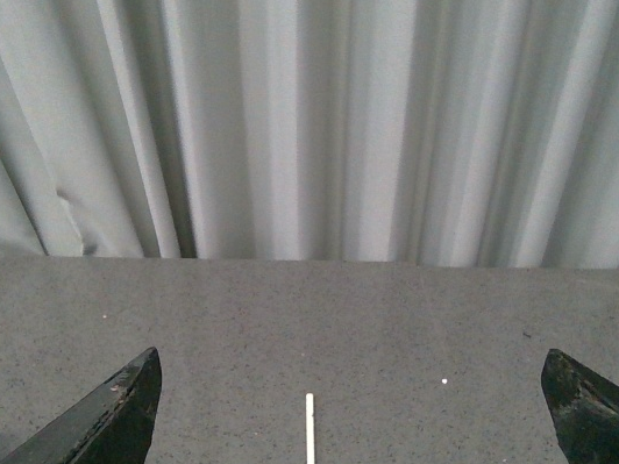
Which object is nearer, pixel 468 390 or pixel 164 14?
pixel 468 390

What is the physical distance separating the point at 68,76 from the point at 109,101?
5.6 centimetres

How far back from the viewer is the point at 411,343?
521mm

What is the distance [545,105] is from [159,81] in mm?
492

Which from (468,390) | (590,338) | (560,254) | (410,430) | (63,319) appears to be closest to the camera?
(410,430)

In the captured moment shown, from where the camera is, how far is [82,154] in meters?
0.612

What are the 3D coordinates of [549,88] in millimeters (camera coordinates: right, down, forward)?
(298, -177, 584)

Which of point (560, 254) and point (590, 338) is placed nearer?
point (590, 338)

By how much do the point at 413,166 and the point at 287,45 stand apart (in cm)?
22.8

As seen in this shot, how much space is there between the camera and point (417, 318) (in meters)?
0.562

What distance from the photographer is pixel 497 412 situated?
43.3 centimetres

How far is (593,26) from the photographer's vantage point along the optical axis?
0.526 meters

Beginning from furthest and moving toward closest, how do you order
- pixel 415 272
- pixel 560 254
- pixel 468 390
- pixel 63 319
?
pixel 560 254
pixel 415 272
pixel 63 319
pixel 468 390

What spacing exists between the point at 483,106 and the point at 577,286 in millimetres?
275

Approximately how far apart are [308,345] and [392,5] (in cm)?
39.5

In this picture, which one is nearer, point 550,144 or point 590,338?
point 590,338

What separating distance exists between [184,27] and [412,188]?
0.357m

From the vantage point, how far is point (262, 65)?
0.587 metres

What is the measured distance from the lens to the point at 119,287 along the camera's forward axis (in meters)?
0.620

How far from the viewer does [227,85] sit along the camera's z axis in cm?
60.4

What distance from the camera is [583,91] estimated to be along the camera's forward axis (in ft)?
1.844

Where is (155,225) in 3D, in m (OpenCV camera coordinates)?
(-0.227, -0.010, 0.681)

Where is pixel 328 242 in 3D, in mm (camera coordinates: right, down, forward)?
(29, 17, 717)
